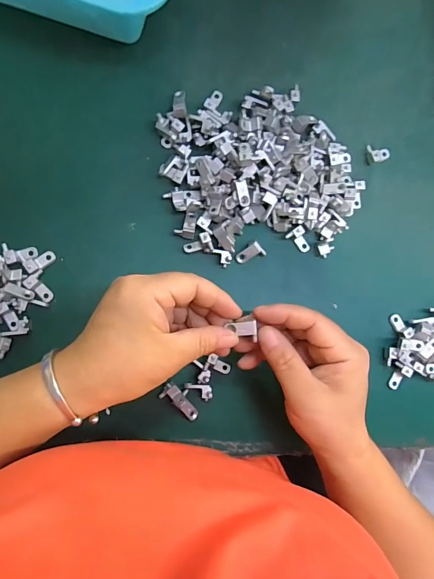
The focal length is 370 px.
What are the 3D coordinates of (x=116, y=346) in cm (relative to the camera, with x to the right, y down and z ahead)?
(-5.7, 3.3, 20.4)

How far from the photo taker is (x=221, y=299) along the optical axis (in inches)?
9.57

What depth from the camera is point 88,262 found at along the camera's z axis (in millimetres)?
307

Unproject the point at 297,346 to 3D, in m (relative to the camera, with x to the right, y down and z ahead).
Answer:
(0.061, 0.044, 0.279)

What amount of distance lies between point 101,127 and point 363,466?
336 millimetres

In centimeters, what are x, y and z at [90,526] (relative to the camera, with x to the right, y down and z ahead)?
(-5.7, 10.8, 16.0)

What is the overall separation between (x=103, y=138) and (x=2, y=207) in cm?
10.1

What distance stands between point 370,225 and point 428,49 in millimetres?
187

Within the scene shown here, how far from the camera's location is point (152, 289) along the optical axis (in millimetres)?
214

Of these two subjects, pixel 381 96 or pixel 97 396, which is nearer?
pixel 97 396

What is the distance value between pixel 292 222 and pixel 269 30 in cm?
18.0

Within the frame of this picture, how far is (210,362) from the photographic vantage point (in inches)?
11.97

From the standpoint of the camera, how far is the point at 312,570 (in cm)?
17.4

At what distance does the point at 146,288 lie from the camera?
0.697ft

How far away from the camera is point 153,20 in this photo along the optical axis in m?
0.32

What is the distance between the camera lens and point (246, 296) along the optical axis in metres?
0.33

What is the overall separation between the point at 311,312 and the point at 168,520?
0.507ft

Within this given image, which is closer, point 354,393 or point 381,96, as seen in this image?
point 354,393

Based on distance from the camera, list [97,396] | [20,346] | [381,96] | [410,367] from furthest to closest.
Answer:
[381,96], [410,367], [20,346], [97,396]

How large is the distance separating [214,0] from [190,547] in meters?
0.41

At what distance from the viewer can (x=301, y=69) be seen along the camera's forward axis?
350 millimetres

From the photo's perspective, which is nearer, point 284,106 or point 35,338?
point 35,338

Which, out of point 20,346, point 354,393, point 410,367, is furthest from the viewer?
point 410,367
